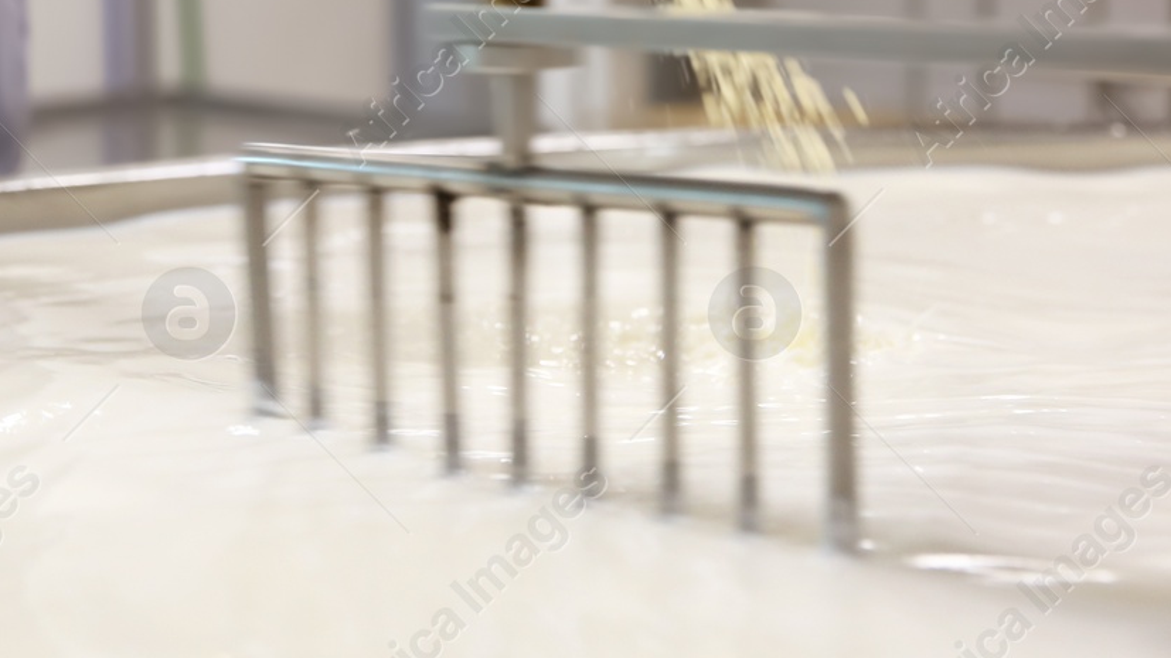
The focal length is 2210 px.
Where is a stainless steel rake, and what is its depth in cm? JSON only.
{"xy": [517, 205], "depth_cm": 84.7}
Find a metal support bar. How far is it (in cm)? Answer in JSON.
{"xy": [1034, 43], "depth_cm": 67.7}
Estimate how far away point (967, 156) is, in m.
1.302
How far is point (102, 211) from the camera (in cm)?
116.6
